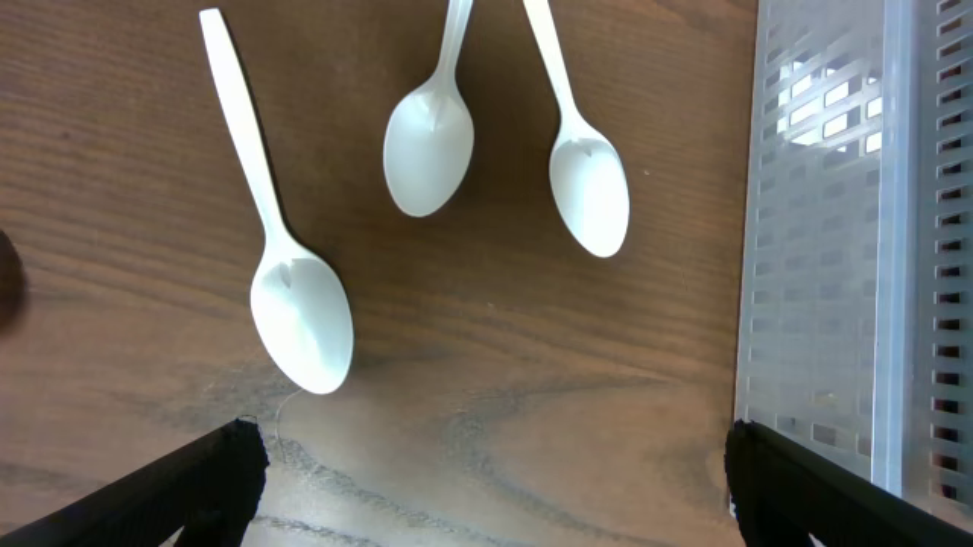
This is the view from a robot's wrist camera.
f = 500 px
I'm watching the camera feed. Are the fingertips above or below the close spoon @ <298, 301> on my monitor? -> Below
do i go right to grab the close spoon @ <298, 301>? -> No
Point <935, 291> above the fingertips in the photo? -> Yes
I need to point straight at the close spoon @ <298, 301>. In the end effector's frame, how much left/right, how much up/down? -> 0.077 m left / 0.026 m down
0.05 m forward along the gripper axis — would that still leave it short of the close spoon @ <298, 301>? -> Yes
